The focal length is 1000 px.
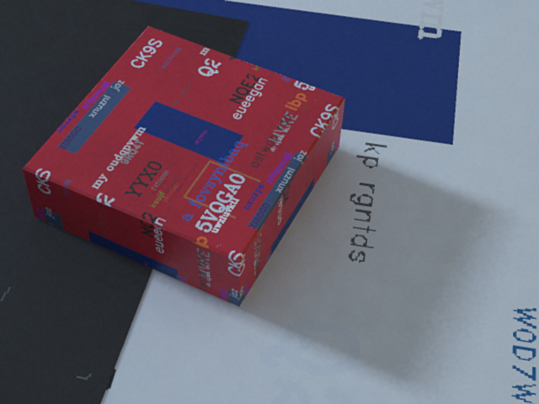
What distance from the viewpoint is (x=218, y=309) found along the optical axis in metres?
0.335

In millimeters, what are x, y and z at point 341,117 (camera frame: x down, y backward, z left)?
(-31, -366, -26)

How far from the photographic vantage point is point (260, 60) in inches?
16.19

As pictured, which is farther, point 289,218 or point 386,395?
point 289,218

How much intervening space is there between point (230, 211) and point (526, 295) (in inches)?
4.16

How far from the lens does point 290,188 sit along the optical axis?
338 millimetres

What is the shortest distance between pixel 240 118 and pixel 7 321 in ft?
0.344

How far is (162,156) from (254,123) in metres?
0.035

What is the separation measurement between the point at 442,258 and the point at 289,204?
0.188ft

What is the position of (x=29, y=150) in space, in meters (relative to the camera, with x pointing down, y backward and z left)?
(-0.019, -0.376, 0.090)

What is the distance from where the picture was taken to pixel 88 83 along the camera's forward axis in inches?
15.72

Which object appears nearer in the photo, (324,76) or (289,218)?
(289,218)

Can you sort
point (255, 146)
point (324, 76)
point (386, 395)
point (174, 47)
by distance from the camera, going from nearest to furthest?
point (386, 395), point (255, 146), point (174, 47), point (324, 76)

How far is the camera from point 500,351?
327mm

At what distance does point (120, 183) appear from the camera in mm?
332

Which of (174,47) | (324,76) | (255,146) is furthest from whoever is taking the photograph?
(324,76)

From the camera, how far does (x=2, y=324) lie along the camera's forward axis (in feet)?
1.077

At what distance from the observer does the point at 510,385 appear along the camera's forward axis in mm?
319

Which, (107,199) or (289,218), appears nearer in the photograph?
(107,199)

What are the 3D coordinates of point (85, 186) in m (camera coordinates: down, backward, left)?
(-0.005, -0.330, 0.061)

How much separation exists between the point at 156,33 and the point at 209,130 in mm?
54

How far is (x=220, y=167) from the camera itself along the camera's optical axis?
0.337 m
